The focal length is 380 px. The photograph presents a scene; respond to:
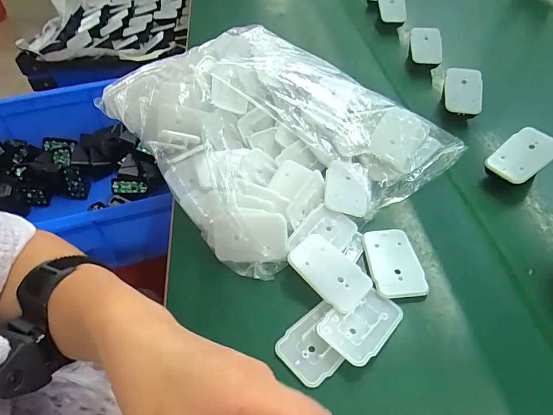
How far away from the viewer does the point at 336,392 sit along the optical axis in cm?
27.6

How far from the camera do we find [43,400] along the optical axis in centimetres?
29.7

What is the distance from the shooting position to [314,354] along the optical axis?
290 millimetres

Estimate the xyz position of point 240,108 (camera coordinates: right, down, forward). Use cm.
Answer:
(-4.0, -11.0, 41.6)

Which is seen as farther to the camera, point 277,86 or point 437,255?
point 277,86

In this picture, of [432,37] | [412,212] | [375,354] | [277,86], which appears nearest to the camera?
[375,354]

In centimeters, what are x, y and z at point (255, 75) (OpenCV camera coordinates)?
(-2.4, -15.2, 43.0)

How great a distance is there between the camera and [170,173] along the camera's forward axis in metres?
0.38

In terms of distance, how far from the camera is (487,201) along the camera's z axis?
0.40 metres

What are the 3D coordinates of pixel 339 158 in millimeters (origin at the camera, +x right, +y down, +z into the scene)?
(65, -51, 393)

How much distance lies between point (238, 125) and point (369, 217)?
0.577ft

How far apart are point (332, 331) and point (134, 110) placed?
32.1 centimetres

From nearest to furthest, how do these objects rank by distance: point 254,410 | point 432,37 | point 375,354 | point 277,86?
point 254,410 < point 375,354 < point 277,86 < point 432,37

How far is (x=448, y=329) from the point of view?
30.1 cm

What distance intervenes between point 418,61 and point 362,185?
0.25 metres

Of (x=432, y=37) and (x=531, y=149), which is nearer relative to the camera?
(x=531, y=149)

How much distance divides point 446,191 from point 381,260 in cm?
11.3

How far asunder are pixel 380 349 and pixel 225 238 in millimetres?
157

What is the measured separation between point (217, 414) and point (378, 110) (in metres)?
0.34

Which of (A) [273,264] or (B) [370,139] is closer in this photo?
(A) [273,264]

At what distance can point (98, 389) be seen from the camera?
357mm

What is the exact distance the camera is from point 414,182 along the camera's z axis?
1.278 ft

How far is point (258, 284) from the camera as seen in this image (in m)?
0.34
